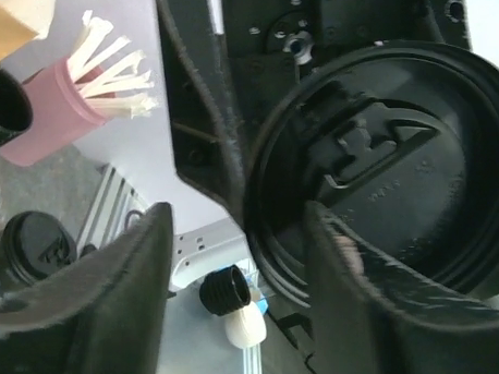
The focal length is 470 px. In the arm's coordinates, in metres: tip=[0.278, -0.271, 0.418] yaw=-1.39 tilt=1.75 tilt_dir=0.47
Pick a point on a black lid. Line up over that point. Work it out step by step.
Black lid: pixel (39, 240)
Going straight down, the gripper lands at: (235, 205)
Gap right in the image ≈ 0.099 m, ignoring height (the point only appears left of the landing spot because of the viewpoint)
Gap up in the image ≈ 0.263 m, ignoring height (the point only appears below the landing spot because of the viewpoint)
Image right, in the arm's axes = (cos(yaw), sin(yaw)) = (cos(-1.39), sin(-1.39)) = (0.180, -0.984)
Image up, in the arm's axes = (-sin(yaw), cos(yaw)) = (0.984, 0.180)
Move = gap right * image right + gap up * image up = 0.099 * (0.180, -0.984) + 0.263 * (0.984, 0.180) = (0.277, -0.050) m
New position = tip + move = (0.278, -0.271) + (0.277, -0.050) = (0.555, -0.321) m
Distance to move = sqrt(0.277^2 + (-0.050)^2) = 0.281 m
Already lined up (within 0.02 m)? 0.281 >= 0.02, so no
